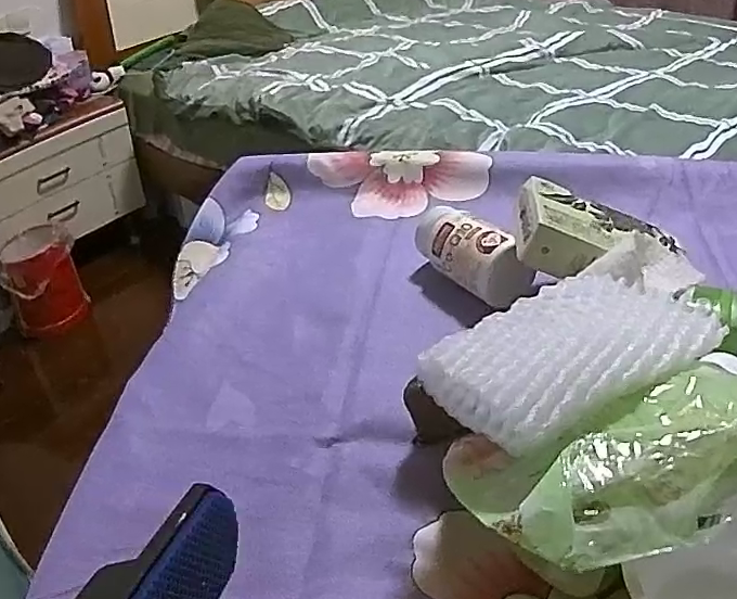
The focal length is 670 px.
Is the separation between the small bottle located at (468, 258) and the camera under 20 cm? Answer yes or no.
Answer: no
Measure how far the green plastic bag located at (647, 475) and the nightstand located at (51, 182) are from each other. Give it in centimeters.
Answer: 200.4 cm
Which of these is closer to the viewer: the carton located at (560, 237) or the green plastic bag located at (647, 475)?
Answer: the green plastic bag
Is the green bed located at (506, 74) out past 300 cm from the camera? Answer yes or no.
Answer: no
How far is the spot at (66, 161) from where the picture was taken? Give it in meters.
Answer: 1.871 m
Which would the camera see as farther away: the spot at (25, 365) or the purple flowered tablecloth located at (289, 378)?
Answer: the spot at (25, 365)
